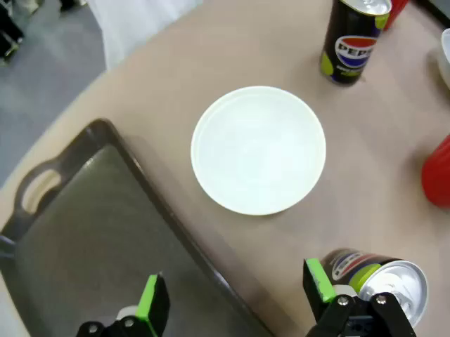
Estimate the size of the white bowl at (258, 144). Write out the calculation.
Actual span ≈ 11.0 cm
Edges: (191, 150), (325, 150)
Span in the image = 325 − 191 = 134 px
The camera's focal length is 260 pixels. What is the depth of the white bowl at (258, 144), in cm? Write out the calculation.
Distance = focal length × actual span / span in the image = 260 × 11.0 / 134 = 21.3 cm
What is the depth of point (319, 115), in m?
0.253
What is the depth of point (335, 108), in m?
0.252
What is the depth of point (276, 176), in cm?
20.0
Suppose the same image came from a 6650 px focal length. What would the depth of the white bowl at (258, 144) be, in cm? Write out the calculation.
Distance = focal length × actual span / span in the image = 6650 × 11.0 / 134 = 545.9 cm
